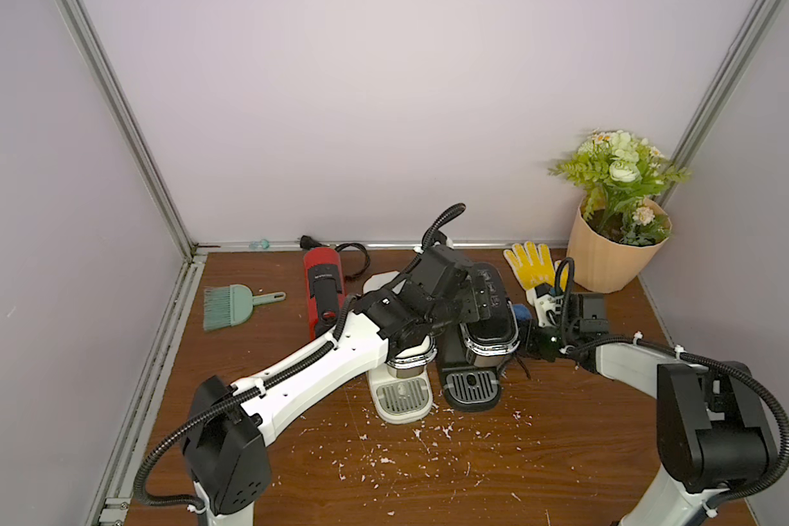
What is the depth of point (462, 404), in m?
0.928
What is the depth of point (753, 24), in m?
0.819
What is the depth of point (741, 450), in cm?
48.8
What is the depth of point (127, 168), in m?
1.013
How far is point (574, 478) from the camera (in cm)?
85.8
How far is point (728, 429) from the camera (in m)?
0.502
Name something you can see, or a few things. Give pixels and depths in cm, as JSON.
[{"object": "potted artificial plant", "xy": [622, 218], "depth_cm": 105.4}, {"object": "black power cord", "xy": [305, 242], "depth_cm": 124.6}, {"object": "red coffee machine", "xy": [325, 274], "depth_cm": 91.3}]
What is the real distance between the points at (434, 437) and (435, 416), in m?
0.045
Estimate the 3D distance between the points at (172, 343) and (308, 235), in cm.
43.5
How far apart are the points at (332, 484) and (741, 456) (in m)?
0.625
